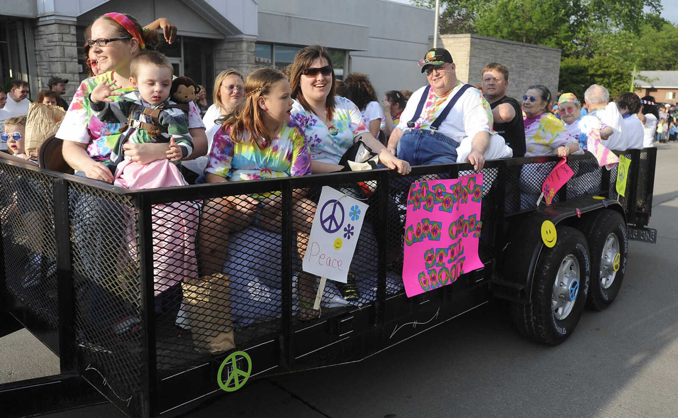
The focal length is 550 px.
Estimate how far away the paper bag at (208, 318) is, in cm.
227.1
